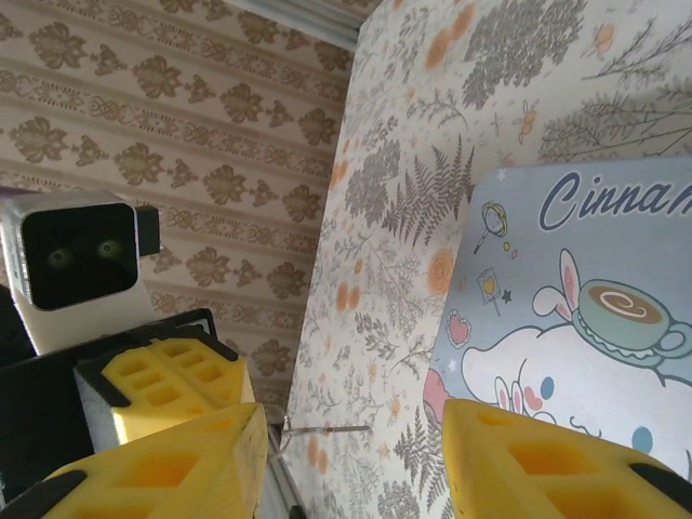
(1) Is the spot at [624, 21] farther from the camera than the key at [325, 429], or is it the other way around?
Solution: the key at [325, 429]
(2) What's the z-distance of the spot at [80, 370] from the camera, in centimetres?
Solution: 15.3 centimetres
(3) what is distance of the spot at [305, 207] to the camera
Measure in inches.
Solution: 30.2 inches
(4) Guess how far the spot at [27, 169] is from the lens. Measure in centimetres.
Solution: 61.3 centimetres
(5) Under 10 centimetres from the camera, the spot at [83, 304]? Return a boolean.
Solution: false
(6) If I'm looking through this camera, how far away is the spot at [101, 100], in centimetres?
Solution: 64.1 centimetres
